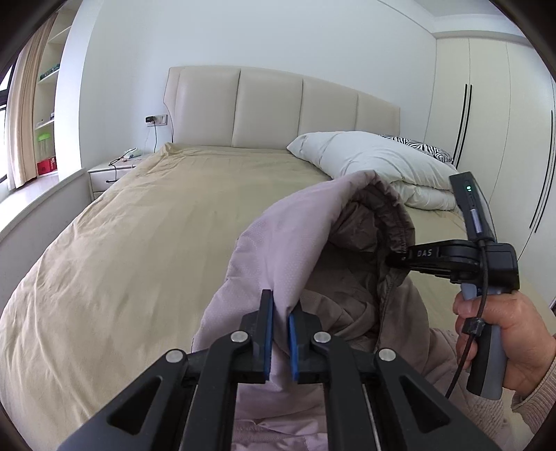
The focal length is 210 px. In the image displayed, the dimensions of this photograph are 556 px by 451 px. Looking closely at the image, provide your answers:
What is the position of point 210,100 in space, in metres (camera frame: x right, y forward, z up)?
(-0.426, 1.084, 0.886)

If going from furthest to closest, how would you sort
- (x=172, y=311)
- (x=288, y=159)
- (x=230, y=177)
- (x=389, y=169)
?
(x=288, y=159) > (x=230, y=177) > (x=389, y=169) > (x=172, y=311)

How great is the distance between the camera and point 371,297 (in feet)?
0.62

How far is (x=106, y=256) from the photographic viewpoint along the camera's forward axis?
30.1cm

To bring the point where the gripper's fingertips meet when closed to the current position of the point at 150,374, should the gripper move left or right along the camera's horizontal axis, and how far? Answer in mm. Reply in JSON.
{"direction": "left", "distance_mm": 41}

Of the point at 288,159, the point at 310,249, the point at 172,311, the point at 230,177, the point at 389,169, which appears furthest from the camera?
the point at 288,159

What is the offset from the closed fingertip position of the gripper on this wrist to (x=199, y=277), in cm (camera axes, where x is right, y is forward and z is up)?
(-12.3, 18.4, -2.3)

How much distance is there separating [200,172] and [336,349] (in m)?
0.85

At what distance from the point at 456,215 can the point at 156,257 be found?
4.008 ft

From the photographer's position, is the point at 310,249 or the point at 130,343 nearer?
the point at 310,249

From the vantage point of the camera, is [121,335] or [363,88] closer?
[121,335]

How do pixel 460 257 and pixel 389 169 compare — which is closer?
pixel 460 257

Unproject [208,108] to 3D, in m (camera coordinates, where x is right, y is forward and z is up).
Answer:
(-0.440, 1.107, 0.834)

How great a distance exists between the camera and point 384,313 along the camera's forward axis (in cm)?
16.9

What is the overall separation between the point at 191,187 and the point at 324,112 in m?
1.07

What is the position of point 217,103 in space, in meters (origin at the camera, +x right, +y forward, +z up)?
(-0.386, 1.100, 0.864)

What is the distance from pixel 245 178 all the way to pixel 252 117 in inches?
26.52

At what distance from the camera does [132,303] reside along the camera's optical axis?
0.24 m

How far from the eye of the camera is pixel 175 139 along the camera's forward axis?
1.18 metres

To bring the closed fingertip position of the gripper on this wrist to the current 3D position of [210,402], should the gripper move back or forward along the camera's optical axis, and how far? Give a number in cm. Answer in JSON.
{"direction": "back", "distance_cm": 8.9}

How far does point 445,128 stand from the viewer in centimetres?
129.8

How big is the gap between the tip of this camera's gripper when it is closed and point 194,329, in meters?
0.17

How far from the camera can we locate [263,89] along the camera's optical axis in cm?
110.3

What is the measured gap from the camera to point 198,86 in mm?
1027

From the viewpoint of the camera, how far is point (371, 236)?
21.2 cm

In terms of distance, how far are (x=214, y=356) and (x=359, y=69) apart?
73.99 inches

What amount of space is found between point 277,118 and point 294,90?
0.787ft
